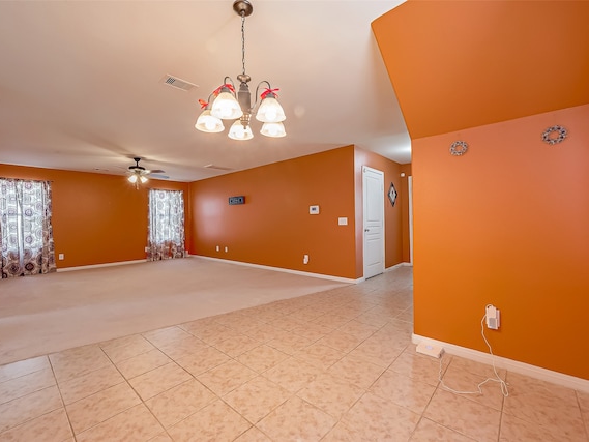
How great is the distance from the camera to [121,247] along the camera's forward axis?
7.12 metres

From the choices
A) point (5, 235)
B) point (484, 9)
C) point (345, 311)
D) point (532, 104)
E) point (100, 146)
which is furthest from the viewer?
point (5, 235)

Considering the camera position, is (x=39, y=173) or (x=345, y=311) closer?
(x=345, y=311)

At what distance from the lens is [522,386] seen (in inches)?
71.1

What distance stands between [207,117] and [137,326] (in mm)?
2469

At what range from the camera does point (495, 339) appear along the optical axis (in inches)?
81.0

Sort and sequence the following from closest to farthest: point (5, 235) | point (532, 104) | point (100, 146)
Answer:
1. point (532, 104)
2. point (100, 146)
3. point (5, 235)

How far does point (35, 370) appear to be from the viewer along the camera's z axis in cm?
200

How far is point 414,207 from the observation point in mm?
2453

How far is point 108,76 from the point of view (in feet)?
7.59

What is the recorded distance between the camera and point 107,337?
2554mm

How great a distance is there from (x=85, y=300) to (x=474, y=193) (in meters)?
5.16

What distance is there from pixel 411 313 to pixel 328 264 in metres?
1.96

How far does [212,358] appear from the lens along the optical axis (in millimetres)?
2169

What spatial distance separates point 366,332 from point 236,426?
1621mm

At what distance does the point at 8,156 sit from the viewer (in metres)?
4.96

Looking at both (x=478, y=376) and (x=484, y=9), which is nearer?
(x=484, y=9)

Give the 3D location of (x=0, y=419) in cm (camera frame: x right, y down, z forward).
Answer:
(-175, 118, 149)

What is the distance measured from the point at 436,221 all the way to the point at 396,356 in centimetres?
124

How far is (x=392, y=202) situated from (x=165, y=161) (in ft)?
17.4

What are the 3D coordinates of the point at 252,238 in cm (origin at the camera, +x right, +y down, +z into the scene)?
(-108, 45, 650)

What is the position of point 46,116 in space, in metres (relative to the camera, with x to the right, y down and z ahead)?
(-3.08, -1.29, 3.12)

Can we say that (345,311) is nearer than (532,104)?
No
